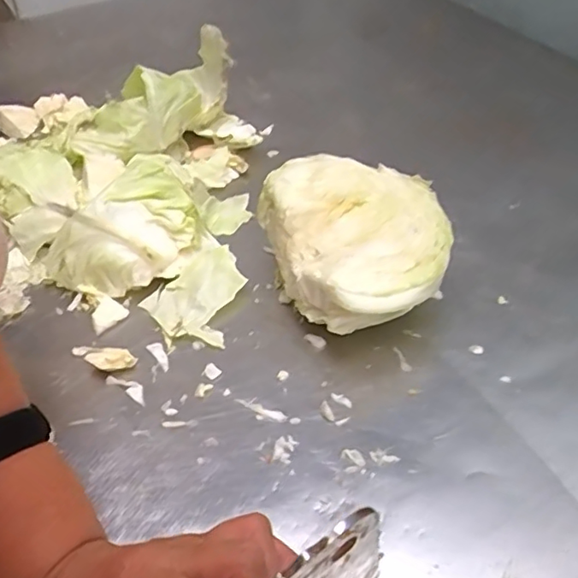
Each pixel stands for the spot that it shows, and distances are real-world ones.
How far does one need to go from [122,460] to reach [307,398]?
13.3 cm

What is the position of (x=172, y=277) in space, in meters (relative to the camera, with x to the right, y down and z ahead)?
(-0.101, -0.010, 0.503)

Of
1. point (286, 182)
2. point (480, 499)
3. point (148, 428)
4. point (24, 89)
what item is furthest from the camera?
point (24, 89)

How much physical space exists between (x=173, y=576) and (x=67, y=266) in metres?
0.31

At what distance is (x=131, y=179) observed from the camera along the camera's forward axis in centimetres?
53.0

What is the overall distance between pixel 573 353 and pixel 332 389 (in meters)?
0.19

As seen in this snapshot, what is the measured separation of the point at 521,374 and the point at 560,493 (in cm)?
9.3

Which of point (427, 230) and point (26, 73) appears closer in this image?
point (427, 230)

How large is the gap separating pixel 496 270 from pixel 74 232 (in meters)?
0.37

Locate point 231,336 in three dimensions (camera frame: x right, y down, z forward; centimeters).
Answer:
(-4.6, 3.8, 46.4)

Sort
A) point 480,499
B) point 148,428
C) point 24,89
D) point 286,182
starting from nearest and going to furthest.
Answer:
point 480,499, point 148,428, point 286,182, point 24,89

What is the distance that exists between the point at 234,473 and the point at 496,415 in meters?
0.18

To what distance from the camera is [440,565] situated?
33.6 centimetres

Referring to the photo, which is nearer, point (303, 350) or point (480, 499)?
point (480, 499)

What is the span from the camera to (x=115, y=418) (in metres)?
0.41

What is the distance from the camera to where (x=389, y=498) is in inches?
14.44

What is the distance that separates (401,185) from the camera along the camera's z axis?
1.547 ft

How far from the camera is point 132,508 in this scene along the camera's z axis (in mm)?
366

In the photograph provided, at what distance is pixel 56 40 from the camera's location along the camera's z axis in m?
0.92

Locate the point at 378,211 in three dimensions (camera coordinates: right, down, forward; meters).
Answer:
(0.070, -0.060, 0.453)

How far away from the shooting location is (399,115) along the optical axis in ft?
2.90

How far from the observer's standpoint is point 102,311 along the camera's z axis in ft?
1.55

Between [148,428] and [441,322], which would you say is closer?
[148,428]
